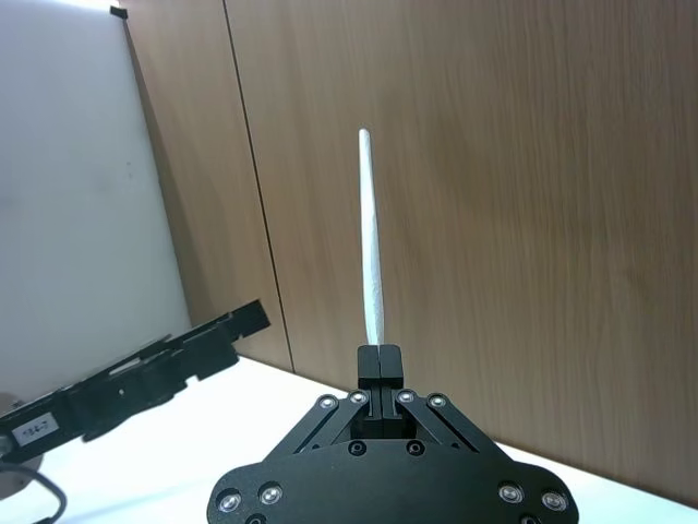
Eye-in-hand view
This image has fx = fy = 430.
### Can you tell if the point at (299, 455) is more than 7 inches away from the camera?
No.

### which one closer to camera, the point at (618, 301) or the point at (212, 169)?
The point at (618, 301).

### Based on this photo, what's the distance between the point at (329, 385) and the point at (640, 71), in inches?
Roughly 19.2 inches.

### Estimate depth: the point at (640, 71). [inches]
Roughly 10.2 inches.

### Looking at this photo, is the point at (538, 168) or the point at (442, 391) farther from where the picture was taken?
The point at (442, 391).

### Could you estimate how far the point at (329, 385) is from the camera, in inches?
Roughly 23.5 inches.

